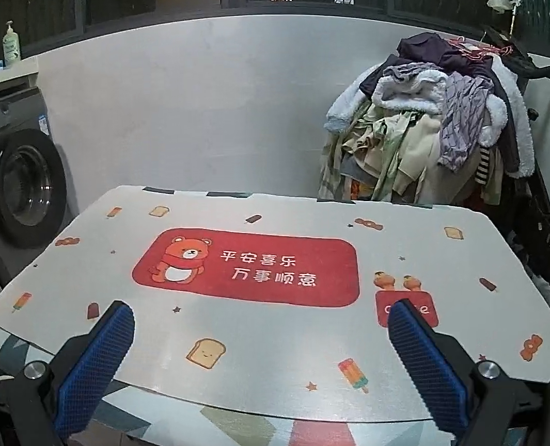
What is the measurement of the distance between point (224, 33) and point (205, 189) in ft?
2.265

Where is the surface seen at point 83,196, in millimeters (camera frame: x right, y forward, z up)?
(-935, 1353, 125)

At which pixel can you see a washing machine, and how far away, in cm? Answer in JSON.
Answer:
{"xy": [14, 180], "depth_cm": 96.9}

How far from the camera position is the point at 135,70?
1.103 metres

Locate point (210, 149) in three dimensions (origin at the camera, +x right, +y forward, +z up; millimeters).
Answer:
(-275, 1320, 316)

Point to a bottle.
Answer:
(12, 46)

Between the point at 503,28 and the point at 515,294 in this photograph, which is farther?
the point at 503,28

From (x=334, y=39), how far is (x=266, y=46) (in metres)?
0.281

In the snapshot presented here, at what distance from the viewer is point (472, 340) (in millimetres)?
361

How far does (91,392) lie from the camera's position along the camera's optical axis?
0.074 metres

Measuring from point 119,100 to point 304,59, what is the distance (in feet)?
2.595

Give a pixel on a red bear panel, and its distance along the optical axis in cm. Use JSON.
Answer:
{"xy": [247, 267], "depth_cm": 52.3}

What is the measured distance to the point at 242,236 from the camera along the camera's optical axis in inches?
23.67

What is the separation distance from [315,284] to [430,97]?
28.76 inches

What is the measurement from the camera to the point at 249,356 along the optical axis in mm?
370

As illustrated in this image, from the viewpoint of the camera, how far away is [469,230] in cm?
59.7

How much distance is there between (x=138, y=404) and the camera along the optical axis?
0.993 ft

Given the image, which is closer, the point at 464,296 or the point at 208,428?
the point at 208,428

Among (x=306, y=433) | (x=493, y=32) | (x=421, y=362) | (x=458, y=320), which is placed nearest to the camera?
(x=421, y=362)

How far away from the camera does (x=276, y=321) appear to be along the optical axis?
0.420 metres
